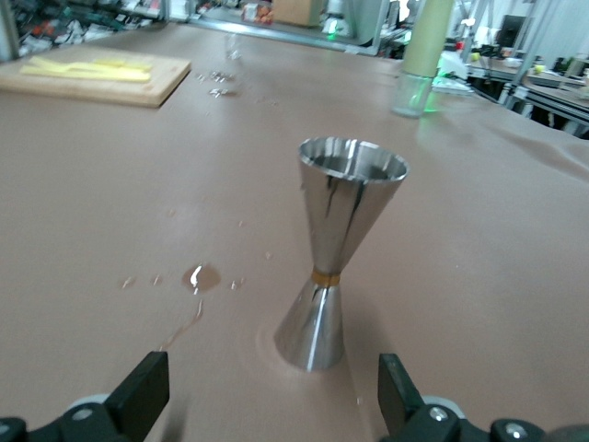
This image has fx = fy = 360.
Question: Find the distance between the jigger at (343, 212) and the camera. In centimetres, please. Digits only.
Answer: 14.3

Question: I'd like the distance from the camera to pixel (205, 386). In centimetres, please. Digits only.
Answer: 17.5

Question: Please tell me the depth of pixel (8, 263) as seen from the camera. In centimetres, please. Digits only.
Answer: 22.3

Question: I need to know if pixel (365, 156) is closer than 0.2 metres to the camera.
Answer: Yes

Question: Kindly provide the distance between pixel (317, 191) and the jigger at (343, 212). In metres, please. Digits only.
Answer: 0.013

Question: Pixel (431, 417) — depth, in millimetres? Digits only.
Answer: 102

